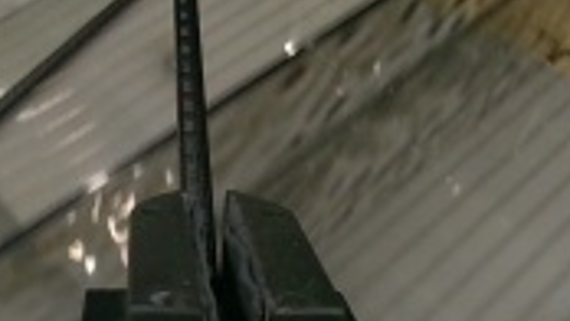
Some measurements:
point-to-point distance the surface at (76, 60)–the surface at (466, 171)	0.160 meters
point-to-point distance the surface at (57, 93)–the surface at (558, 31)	0.198 meters
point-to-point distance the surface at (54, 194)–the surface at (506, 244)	0.160 meters
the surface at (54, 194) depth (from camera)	0.254 meters
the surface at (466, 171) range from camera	0.280 meters
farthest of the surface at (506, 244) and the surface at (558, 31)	the surface at (558, 31)
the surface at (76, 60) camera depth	0.293 meters
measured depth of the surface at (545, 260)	0.261 meters
